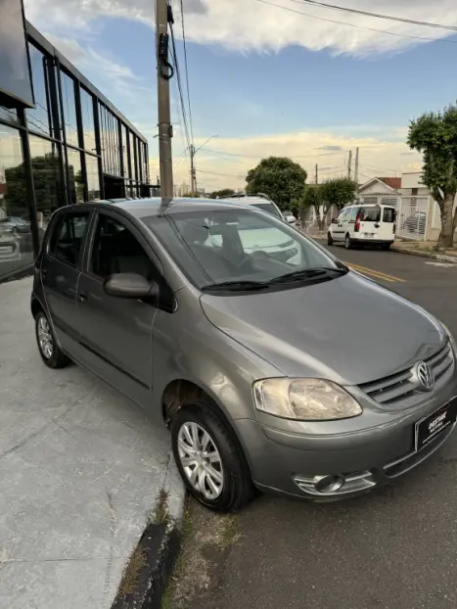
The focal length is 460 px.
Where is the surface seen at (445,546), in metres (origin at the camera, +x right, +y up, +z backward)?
(1.09, -1.21, -2.31)

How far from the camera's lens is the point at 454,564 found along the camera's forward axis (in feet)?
7.22

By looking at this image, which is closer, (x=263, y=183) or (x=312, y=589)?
(x=312, y=589)

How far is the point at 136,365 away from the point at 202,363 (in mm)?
720

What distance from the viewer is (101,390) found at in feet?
13.2

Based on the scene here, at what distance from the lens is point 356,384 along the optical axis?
2199 mm

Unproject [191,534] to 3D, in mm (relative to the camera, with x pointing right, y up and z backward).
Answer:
(-201, -1239, -2494)

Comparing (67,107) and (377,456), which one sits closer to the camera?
(377,456)

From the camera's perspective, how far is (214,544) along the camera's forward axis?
2406 millimetres

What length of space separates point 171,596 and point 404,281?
963cm

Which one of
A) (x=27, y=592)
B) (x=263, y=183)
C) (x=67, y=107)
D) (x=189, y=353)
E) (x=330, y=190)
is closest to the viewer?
(x=27, y=592)

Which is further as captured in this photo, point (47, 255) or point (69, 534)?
point (47, 255)

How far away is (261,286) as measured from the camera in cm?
288

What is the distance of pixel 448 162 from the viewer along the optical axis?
656 inches

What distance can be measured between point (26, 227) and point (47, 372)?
6.71 m

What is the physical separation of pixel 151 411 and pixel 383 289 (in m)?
1.80

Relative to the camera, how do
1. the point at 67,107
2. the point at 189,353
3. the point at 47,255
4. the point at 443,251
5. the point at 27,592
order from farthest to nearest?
the point at 443,251 → the point at 67,107 → the point at 47,255 → the point at 189,353 → the point at 27,592

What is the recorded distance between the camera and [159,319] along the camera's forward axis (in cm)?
276

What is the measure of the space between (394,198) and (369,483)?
89.1ft

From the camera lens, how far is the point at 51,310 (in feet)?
13.7

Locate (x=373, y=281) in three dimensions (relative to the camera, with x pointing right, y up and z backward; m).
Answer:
(1.09, 0.17, -3.46)

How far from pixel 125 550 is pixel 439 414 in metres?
1.74

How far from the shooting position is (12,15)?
786 centimetres
